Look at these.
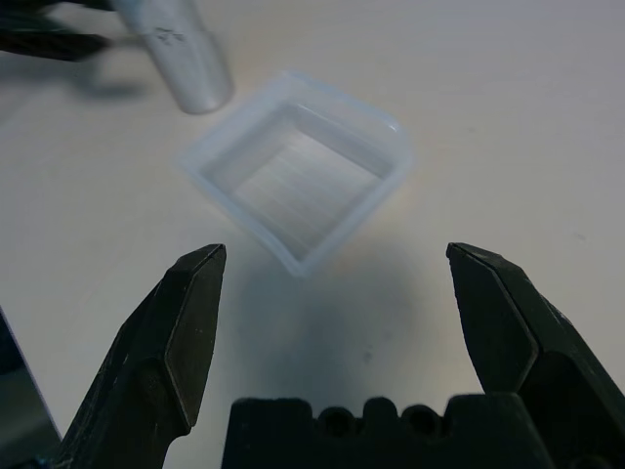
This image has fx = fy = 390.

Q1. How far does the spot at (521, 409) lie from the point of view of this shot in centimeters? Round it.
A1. About 6 centimetres

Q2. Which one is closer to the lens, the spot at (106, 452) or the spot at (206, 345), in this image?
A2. The spot at (106, 452)

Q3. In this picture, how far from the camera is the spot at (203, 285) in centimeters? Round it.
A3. About 11 centimetres

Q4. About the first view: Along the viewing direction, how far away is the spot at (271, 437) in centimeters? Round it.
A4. About 6 centimetres

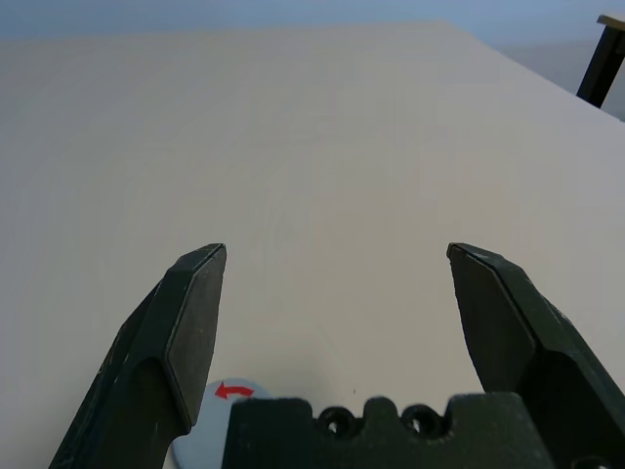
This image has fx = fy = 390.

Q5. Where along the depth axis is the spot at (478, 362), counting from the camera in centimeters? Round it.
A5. About 10 centimetres

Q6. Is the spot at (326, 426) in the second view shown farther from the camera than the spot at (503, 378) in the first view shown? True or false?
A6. False

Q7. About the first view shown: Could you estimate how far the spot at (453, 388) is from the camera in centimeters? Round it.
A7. About 18 centimetres

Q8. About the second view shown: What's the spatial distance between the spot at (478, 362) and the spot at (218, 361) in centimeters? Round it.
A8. About 15 centimetres

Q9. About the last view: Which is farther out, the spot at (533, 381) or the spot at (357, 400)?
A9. The spot at (357, 400)

